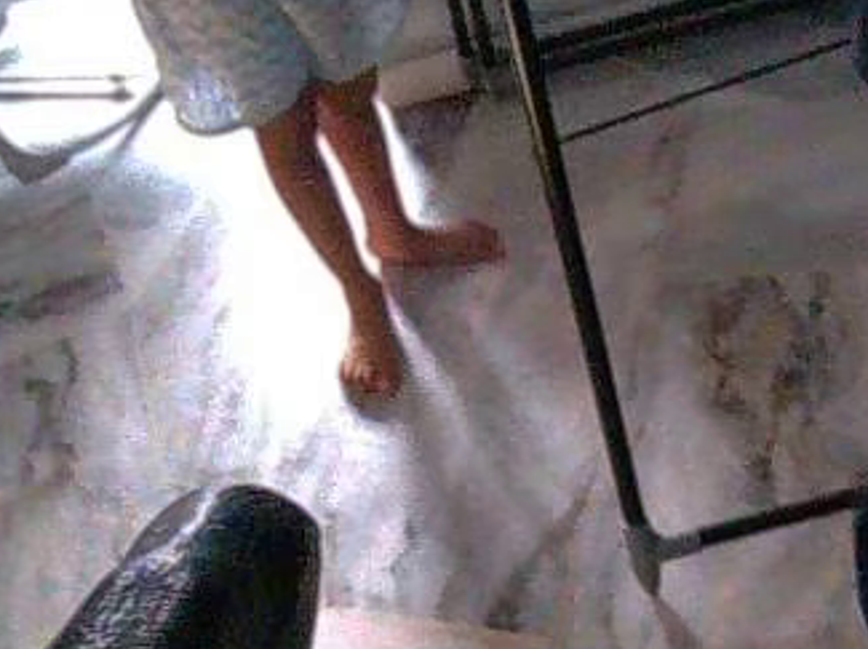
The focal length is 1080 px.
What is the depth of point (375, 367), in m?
1.087
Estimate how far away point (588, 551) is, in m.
0.933
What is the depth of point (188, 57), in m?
0.919
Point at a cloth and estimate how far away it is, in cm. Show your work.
Location: (247, 38)
Edge pixels: (158, 60), (407, 7)
Apparent span = √((407 − 158)² + (60 − 7)²) = 255 px
Physical span ≈ 22.4 cm
Depth = focal length × physical span / apparent span = 1080 × 22.4 / 255 = 94.9 cm
